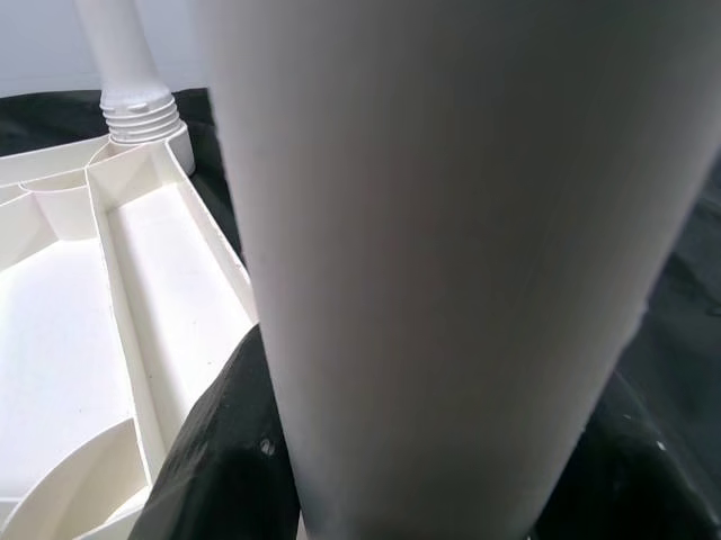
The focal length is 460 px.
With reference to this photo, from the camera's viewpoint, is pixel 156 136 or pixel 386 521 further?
pixel 156 136

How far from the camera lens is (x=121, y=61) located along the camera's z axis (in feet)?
1.03

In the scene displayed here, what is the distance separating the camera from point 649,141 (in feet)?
0.15

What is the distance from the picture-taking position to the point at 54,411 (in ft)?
0.62

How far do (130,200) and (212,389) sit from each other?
28.9cm

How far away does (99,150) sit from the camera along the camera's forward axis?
32.1cm

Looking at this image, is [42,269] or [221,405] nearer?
[221,405]

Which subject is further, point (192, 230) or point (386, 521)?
point (192, 230)

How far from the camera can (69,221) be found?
0.29 metres

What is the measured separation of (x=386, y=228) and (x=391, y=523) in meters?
0.04

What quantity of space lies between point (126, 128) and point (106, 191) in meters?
0.05

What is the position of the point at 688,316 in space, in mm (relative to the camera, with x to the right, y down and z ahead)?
(147, 23, 202)

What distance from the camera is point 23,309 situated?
238 mm

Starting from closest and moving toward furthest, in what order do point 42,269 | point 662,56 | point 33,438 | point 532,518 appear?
point 662,56 < point 532,518 < point 33,438 < point 42,269

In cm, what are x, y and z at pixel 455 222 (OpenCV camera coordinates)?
(1.0, -0.5, 4.8)

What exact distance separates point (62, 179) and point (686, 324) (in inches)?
14.10

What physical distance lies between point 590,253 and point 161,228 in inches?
11.07

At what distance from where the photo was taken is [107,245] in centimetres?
25.7

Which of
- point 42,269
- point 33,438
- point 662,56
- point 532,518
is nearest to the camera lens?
point 662,56

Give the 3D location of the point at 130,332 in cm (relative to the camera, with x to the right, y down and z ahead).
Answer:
(-10.4, 3.0, 20.7)

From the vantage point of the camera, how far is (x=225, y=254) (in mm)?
231

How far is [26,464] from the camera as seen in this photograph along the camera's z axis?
6.73 inches
